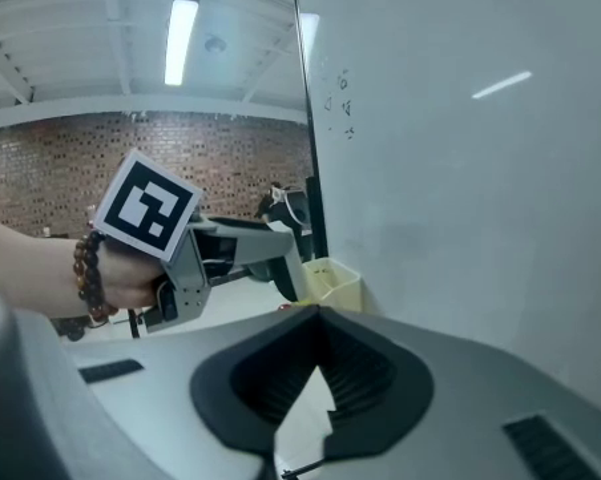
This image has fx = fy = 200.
[request] What's the camera-distance offset of the surface at x=209, y=150 beyond the surface at x=335, y=237?
[reply] 221.8 cm
[request] Of the two, the surface at x=253, y=185 and the surface at x=367, y=39, which is closest to the camera?
[reply] the surface at x=367, y=39
[request] does the surface at x=347, y=17 sit further than 14 cm away from the lens
[reply] yes
[request] Calculate the distance from the surface at x=253, y=185 to the surface at x=347, y=17.
[reply] 301.0 cm
[request] Compute the depth of the surface at x=391, y=245 in camera coordinates.
[reply] 23.0 cm
